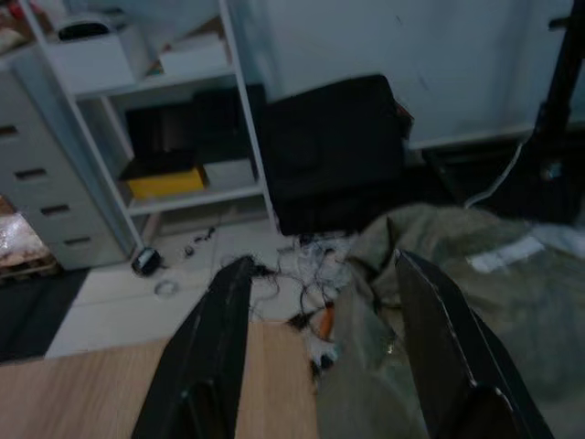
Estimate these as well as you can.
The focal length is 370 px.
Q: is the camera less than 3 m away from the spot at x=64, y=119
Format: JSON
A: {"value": true}
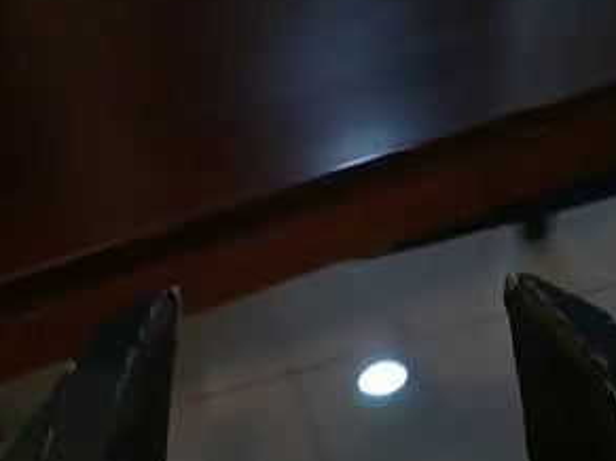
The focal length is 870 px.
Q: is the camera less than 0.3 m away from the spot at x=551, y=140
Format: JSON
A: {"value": false}
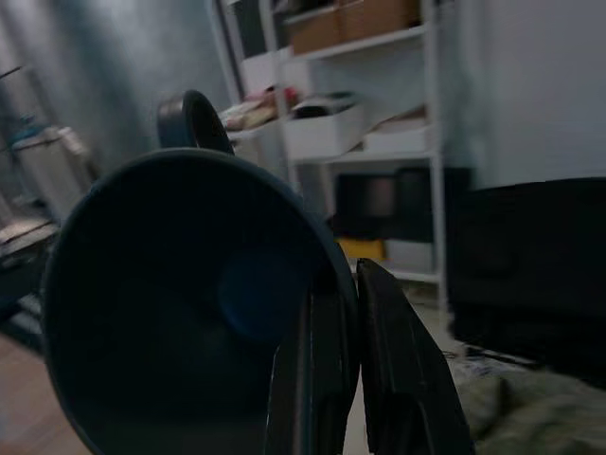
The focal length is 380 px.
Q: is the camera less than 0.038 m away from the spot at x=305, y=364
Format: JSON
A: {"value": false}
